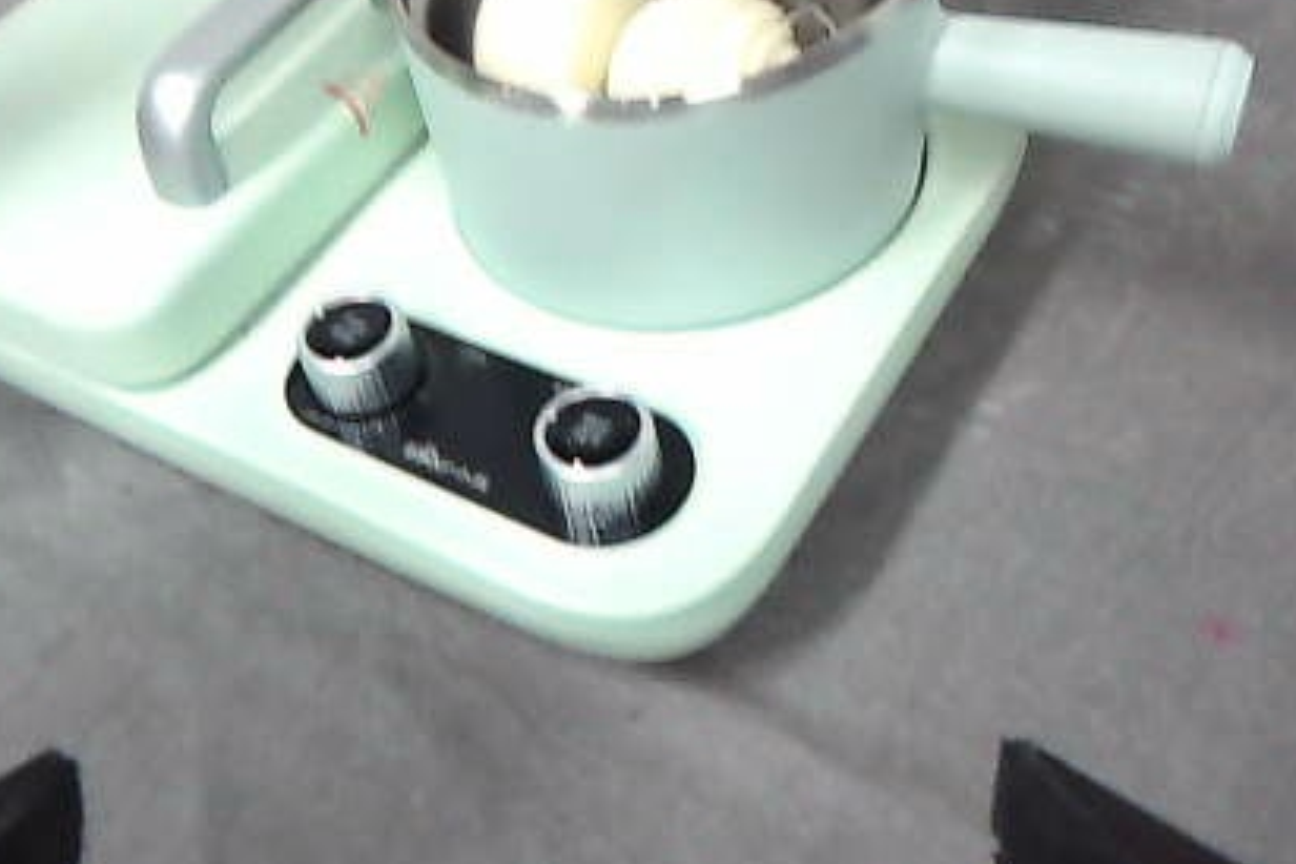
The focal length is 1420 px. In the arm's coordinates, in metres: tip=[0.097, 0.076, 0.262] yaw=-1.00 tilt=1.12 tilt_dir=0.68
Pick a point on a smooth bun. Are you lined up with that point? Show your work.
Smooth bun: pixel (559, 11)
Spot straight below the gripper: below the image
Gap right in the image ≈ -0.017 m
Gap up in the image ≈ 0.318 m
Image right, in the arm's axes = (cos(yaw), sin(yaw)) = (cos(-1.00), sin(-1.00)) = (0.540, -0.841)
Image up, in the arm's axes = (-sin(yaw), cos(yaw)) = (0.841, 0.540)
Move = gap right * image right + gap up * image up = -0.017 * (0.540, -0.841) + 0.318 * (0.841, 0.540) = (0.258, 0.186) m
Goal = tip + move = (0.097, 0.076) + (0.258, 0.186) = (0.355, 0.262) m
Distance to move = sqrt(0.258^2 + 0.186^2) = 0.318 m
Lined up (within 0.02 m)? 0.318 >= 0.02, so no
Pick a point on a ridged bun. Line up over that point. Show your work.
Ridged bun: pixel (701, 45)
Spot straight below the gripper: below the image
Gap right in the image ≈ 0.022 m
Gap up in the image ≈ 0.295 m
Image right, in the arm's axes = (cos(yaw), sin(yaw)) = (cos(-1.00), sin(-1.00)) = (0.540, -0.841)
Image up, in the arm's axes = (-sin(yaw), cos(yaw)) = (0.841, 0.540)
Move = gap right * image right + gap up * image up = 0.022 * (0.540, -0.841) + 0.295 * (0.841, 0.540) = (0.260, 0.141) m
Goal = tip + move = (0.097, 0.076) + (0.260, 0.141) = (0.357, 0.217) m
Distance to move = sqrt(0.260^2 + 0.141^2) = 0.296 m
Lined up already (within 0.02 m)? 0.296 >= 0.02, so no
